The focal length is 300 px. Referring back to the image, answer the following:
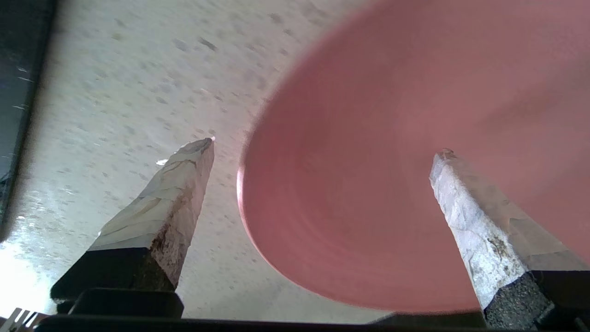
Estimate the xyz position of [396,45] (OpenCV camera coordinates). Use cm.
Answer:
(3.7, -4.5, 10.9)

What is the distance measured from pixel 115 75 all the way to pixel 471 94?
14.4 centimetres

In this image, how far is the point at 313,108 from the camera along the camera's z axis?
12.7 centimetres

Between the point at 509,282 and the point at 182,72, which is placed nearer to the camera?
the point at 509,282

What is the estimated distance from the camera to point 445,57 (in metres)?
0.112

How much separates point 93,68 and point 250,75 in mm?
63

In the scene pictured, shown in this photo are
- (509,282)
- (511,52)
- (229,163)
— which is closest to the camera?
(509,282)

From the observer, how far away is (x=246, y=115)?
0.130 metres

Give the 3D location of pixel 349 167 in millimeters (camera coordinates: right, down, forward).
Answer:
(26, -1, 147)

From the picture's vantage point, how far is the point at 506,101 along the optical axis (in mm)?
122

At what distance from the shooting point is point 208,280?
23.1 cm

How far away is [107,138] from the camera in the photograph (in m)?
0.141

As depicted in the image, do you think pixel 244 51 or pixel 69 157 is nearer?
pixel 244 51

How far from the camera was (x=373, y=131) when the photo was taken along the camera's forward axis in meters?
0.134

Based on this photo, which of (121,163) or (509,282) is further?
(121,163)

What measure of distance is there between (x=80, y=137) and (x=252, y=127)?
0.275 ft

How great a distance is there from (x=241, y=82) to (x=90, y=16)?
2.24 inches

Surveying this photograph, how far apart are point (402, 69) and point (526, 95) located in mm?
54

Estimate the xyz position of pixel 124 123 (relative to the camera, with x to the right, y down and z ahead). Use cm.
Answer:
(-7.8, -2.1, 13.5)

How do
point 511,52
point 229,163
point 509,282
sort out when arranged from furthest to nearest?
point 229,163 > point 511,52 > point 509,282

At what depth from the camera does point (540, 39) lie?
10.7 cm

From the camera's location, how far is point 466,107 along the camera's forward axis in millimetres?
124

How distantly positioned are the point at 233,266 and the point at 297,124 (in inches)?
5.12
